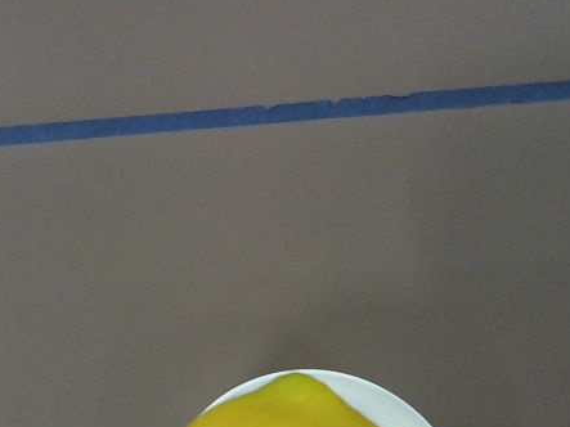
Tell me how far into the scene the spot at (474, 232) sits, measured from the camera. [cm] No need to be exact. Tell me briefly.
Seen from the camera, the spot at (474, 232) lies at a depth of 29 cm.
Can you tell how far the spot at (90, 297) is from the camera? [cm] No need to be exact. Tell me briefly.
Looking through the camera, the spot at (90, 297) is about 29 cm away.
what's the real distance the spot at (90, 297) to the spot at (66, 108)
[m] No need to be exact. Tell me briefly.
distance from the spot at (90, 297) to the spot at (66, 108) is roughly 0.10 m
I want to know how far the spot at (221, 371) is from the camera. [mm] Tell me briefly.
The spot at (221, 371) appears at a camera distance of 282 mm.
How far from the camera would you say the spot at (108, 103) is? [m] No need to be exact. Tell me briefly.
In this image, the depth of the spot at (108, 103) is roughly 0.30 m.
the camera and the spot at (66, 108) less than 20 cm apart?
No
